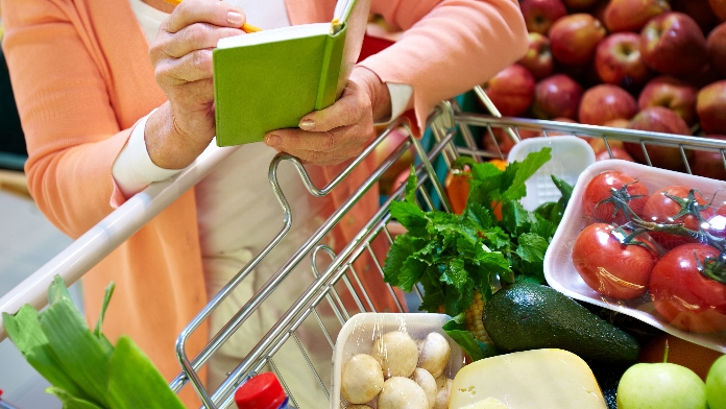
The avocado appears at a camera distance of 81.1 centimetres.
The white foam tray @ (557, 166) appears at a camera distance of 105.5 centimetres.
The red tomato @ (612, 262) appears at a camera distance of 82.0 centimetres.
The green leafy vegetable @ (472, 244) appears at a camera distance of 86.9 centimetres.
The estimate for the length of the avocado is 13.8 centimetres.
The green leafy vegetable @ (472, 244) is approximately 18.8 centimetres in width.
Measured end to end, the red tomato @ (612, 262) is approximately 7.3 centimetres.
